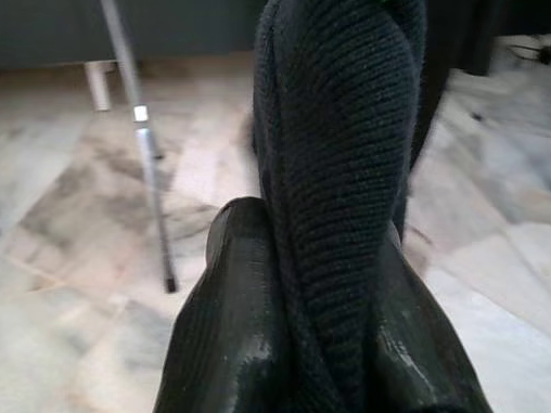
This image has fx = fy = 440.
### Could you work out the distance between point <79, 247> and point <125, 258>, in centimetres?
About 11.2 cm

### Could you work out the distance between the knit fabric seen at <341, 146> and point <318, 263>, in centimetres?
About 1.6 cm

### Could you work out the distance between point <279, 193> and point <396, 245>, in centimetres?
About 2.0 cm

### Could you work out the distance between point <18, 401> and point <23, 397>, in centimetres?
About 0.9 cm

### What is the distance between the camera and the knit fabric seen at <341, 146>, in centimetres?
About 6.0 cm

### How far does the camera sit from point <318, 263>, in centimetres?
About 6.1 cm

